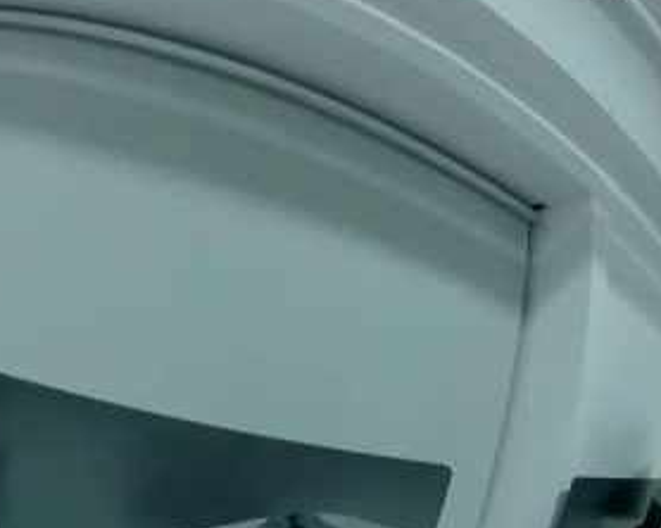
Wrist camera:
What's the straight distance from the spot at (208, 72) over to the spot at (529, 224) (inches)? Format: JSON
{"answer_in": 41.6}
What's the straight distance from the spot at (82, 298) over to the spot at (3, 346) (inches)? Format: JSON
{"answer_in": 7.5}
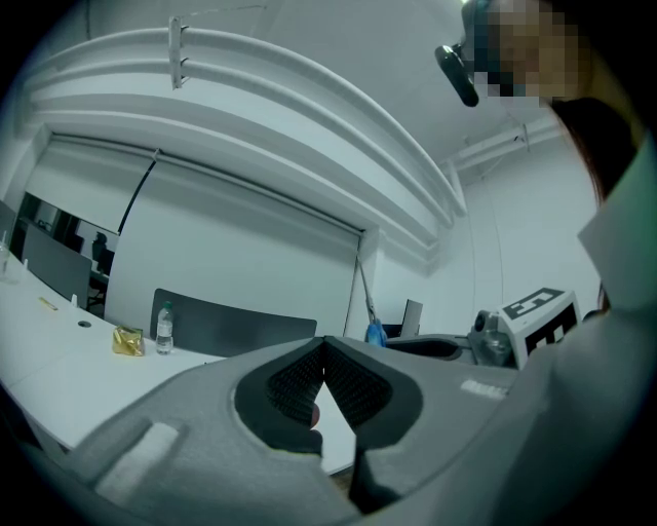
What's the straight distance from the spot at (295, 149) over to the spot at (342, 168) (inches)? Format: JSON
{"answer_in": 14.3}
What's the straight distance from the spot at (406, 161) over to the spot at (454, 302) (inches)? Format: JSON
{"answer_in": 66.3}
